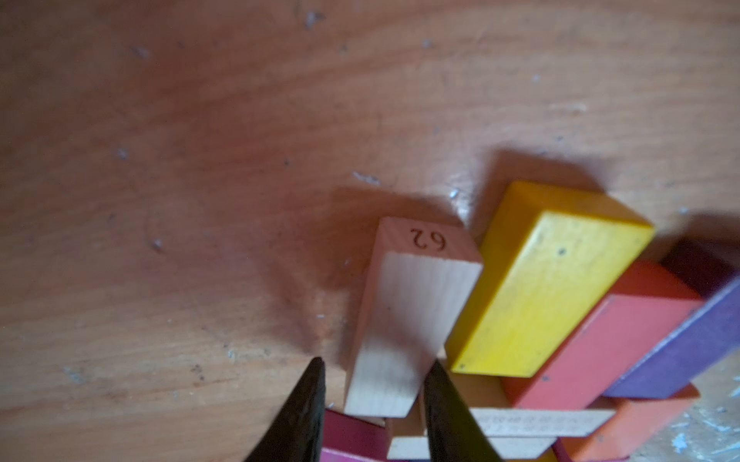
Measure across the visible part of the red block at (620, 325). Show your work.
True size ≈ 6.5 cm
Edge pixels: (526, 409), (676, 277)
Size in the image = √((676 - 526)² + (409 - 277)²) = 200 px
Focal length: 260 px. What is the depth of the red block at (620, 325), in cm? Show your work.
Depth = focal length × true size / size in the image = 260 × 6.5 / 200 = 8.4 cm
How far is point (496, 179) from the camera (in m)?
0.066
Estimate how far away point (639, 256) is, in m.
0.081
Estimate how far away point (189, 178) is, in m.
0.063
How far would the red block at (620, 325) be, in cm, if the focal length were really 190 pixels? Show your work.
Depth = focal length × true size / size in the image = 190 × 6.5 / 200 = 6.2 cm
